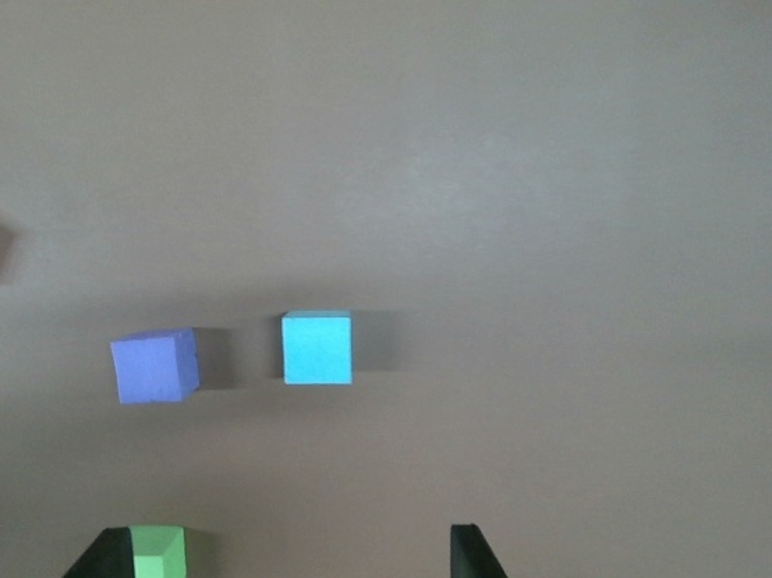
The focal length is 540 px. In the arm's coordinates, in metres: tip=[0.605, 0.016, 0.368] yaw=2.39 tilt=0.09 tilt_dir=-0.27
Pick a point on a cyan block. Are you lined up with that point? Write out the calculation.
Cyan block: at (317, 347)
Going straight down, the gripper lands at: (343, 347)
Offset right in the picture: about -0.023 m
Offset up in the picture: about 0.000 m
Picture right, in the arm's axes = (cos(yaw), sin(yaw)) = (cos(2.39), sin(2.39)) = (-0.731, 0.683)
Picture up, in the arm's axes = (-sin(yaw), cos(yaw)) = (-0.683, -0.731)
Move = offset right * picture right + offset up * picture up = -0.023 * (-0.731, 0.683) + 0.000 * (-0.683, -0.731) = (0.017, -0.016) m
Target = tip + move = (0.605, 0.016) + (0.017, -0.016) = (0.622, 0.000) m
Length of the move = sqrt(0.017^2 + (-0.016)^2) = 0.023 m
Lined up (within 0.02 m)? 0.023 >= 0.02, so no
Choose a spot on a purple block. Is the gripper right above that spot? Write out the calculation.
Purple block: at (155, 365)
Going straight down, the gripper lands at: (343, 347)
Offset right in the picture: about -0.167 m
Offset up in the picture: about -0.016 m
Picture right, in the arm's axes = (cos(yaw), sin(yaw)) = (cos(2.39), sin(2.39)) = (-0.731, 0.683)
Picture up, in the arm's axes = (-sin(yaw), cos(yaw)) = (-0.683, -0.731)
Move = offset right * picture right + offset up * picture up = -0.167 * (-0.731, 0.683) + (-0.016) * (-0.683, -0.731) = (0.133, -0.102) m
Target = tip + move = (0.605, 0.016) + (0.133, -0.102) = (0.738, -0.086) m
Length of the move = sqrt(0.133^2 + (-0.102)^2) = 0.168 m
Lined up (within 0.02 m)? 0.168 >= 0.02, so no
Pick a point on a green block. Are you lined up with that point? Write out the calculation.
Green block: at (158, 566)
Going straight down, the gripper lands at: (343, 347)
Offset right in the picture: about -0.179 m
Offset up in the picture: about -0.211 m
Picture right, in the arm's axes = (cos(yaw), sin(yaw)) = (cos(2.39), sin(2.39)) = (-0.731, 0.683)
Picture up, in the arm's axes = (-sin(yaw), cos(yaw)) = (-0.683, -0.731)
Move = offset right * picture right + offset up * picture up = -0.179 * (-0.731, 0.683) + (-0.211) * (-0.683, -0.731) = (0.275, 0.032) m
Target = tip + move = (0.605, 0.016) + (0.275, 0.032) = (0.880, 0.048) m
Length of the move = sqrt(0.275^2 + 0.032^2) = 0.277 m
Lined up (within 0.02 m)? 0.277 >= 0.02, so no
